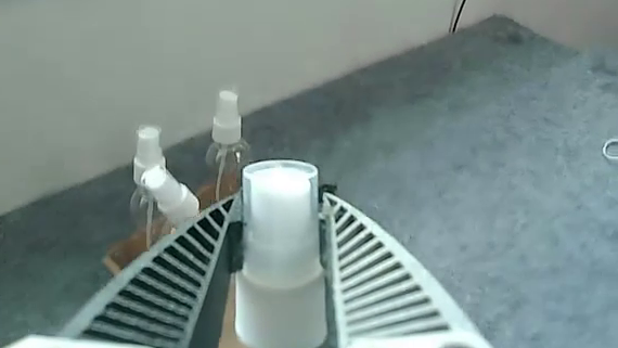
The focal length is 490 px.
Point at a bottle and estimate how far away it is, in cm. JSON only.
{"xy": [229, 152], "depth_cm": 39.2}
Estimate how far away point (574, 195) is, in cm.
45.5
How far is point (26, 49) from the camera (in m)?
0.428
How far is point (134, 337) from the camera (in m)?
0.086
